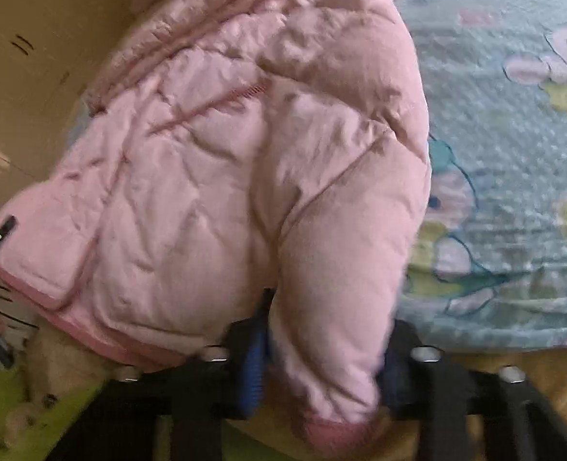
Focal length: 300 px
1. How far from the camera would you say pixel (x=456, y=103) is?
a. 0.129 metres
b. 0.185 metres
a
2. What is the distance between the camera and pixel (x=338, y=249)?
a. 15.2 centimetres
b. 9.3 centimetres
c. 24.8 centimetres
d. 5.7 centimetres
b
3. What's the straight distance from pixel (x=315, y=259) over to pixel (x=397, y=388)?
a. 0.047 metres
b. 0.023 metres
a
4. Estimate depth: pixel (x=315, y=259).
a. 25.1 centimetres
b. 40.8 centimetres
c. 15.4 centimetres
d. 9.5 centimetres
d
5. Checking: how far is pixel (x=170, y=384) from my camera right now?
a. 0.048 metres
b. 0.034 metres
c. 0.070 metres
c
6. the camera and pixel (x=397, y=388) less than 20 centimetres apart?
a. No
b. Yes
b
